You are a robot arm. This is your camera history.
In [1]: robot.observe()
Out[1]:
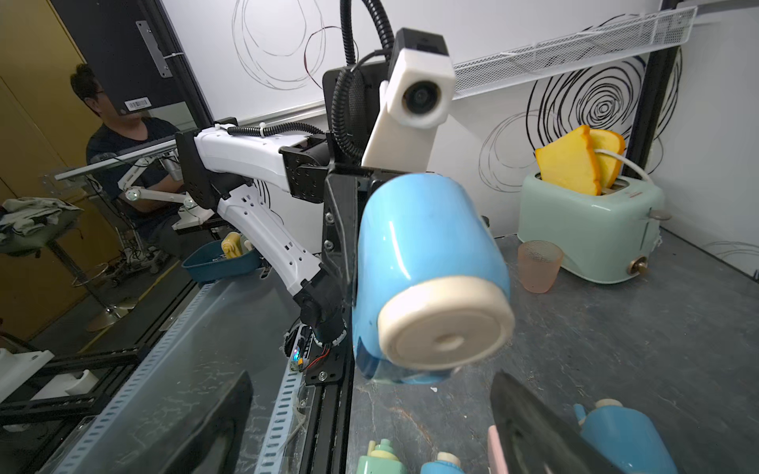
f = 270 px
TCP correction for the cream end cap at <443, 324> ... right by 24 mm, up by 23 mm
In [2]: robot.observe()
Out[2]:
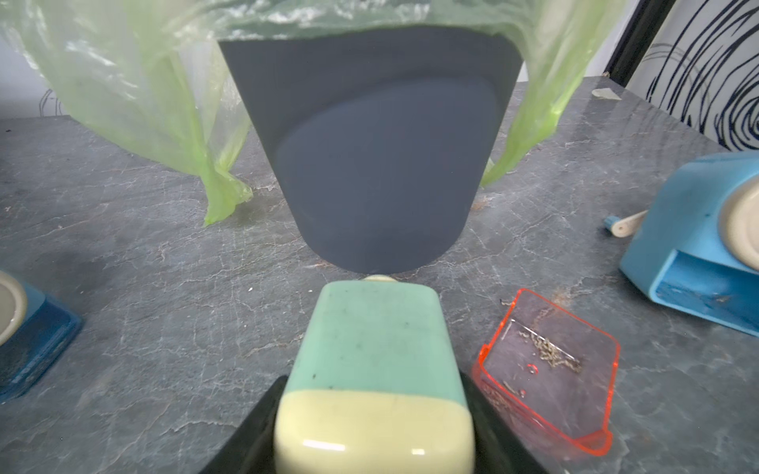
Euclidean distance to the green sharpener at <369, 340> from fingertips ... 29 mm
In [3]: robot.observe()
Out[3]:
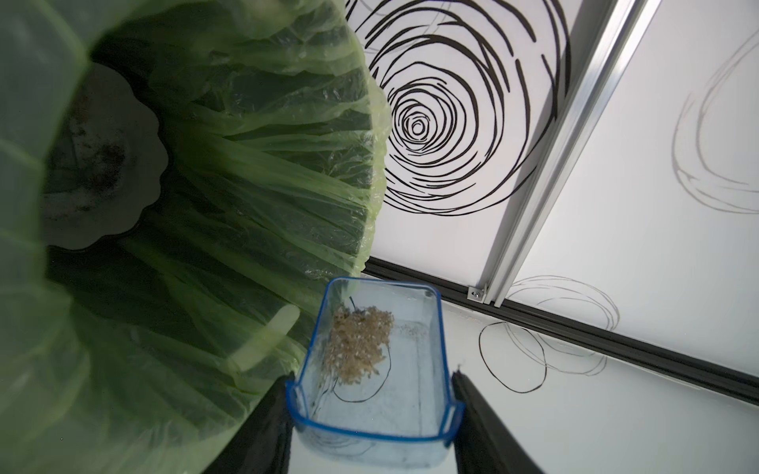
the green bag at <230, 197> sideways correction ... left by 131 mm
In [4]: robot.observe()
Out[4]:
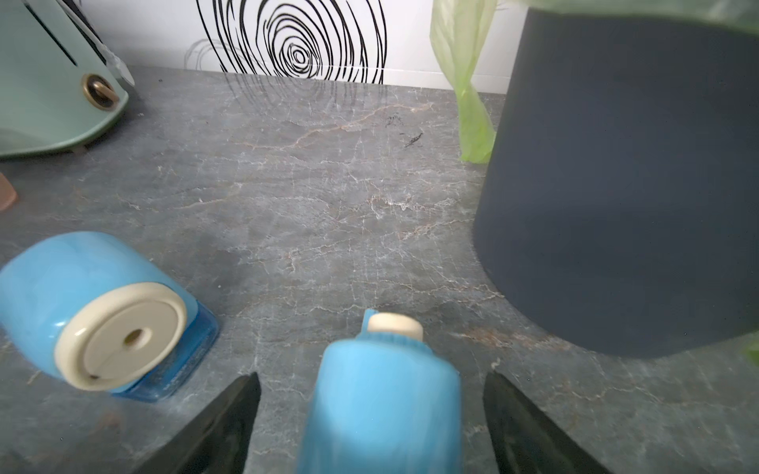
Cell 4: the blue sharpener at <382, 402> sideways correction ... right by 3 mm
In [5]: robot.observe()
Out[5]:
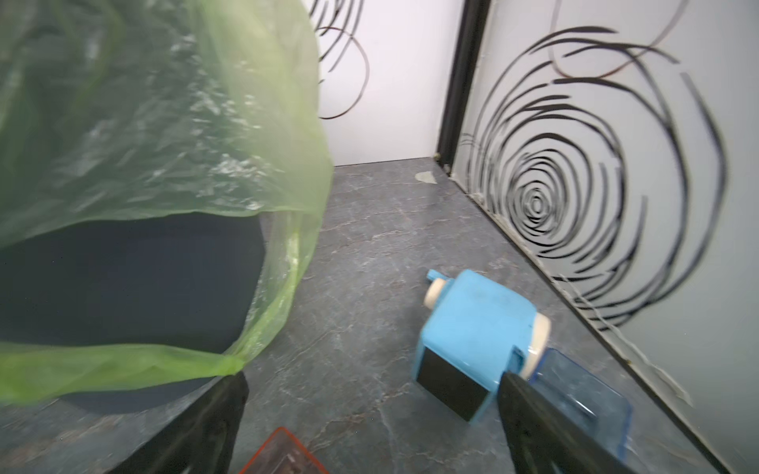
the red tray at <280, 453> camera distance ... 163 mm
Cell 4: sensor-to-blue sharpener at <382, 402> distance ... 84 mm
